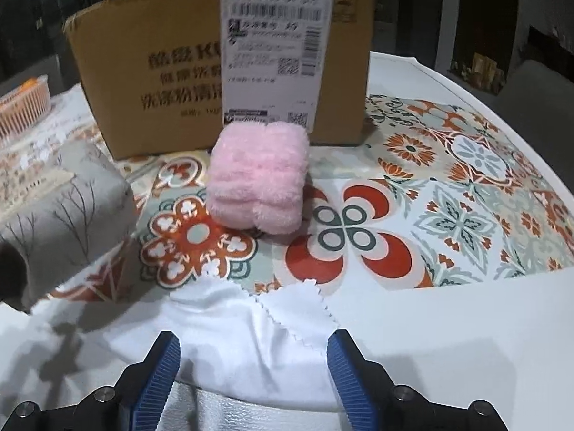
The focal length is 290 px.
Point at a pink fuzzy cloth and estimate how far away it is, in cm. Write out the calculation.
Pixel: (257, 169)
Endpoints: (209, 170), (304, 181)
Apparent size = sqrt((304 - 209)**2 + (181 - 170)**2) = 96 px
True size ~ 5.0 cm
Distance = focal length * true size / apparent size = 290 * 5.0 / 96 = 15.1 cm
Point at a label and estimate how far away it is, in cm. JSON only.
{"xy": [276, 23], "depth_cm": 15.0}
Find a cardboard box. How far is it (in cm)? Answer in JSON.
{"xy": [146, 48], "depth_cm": 16.3}
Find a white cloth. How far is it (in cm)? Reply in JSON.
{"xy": [246, 347], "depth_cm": 13.3}
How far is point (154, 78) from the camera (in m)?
0.185
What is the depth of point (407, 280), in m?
0.148
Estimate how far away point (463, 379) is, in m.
0.109
